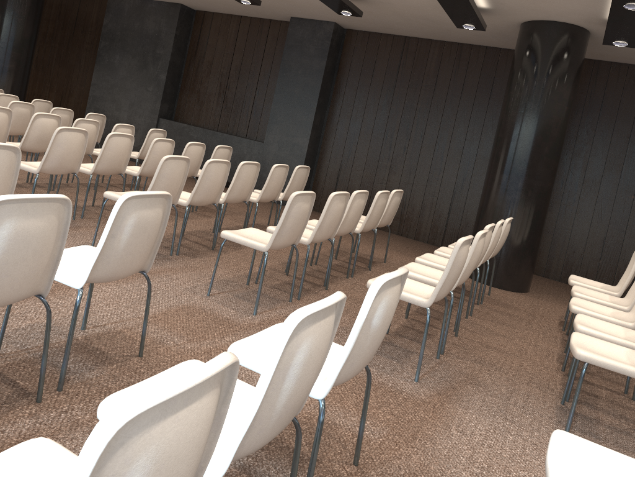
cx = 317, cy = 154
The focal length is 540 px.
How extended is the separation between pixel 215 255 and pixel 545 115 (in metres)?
4.00

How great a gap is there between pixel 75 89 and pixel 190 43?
315 centimetres

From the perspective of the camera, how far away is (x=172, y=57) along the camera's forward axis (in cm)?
1040

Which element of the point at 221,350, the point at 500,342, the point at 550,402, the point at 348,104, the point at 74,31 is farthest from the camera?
the point at 74,31

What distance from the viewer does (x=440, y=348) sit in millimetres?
3693

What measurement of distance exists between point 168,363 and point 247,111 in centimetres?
745

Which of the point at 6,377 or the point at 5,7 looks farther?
the point at 5,7

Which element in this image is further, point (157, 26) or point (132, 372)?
point (157, 26)

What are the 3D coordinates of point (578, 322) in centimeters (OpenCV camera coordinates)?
(173, 112, 361)

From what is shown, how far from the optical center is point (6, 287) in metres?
1.96

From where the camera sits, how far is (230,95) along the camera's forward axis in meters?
10.2

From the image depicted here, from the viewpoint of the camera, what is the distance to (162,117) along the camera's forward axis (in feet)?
34.4

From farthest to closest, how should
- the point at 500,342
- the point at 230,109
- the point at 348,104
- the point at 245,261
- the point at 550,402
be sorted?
the point at 230,109, the point at 348,104, the point at 245,261, the point at 500,342, the point at 550,402

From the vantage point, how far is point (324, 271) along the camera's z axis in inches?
212

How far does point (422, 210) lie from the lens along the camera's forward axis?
853 cm

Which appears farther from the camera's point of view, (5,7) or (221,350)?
(5,7)

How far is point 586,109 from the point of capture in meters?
7.63

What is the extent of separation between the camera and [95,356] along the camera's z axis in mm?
2713

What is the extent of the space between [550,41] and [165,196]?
5185mm

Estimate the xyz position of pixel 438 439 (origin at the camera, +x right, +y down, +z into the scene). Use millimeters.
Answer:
(586, 1382, 2640)

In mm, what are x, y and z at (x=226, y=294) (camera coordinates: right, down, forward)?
(-682, 1046, 4079)

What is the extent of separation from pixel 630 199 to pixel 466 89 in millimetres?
2721

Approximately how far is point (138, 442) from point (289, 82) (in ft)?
28.1
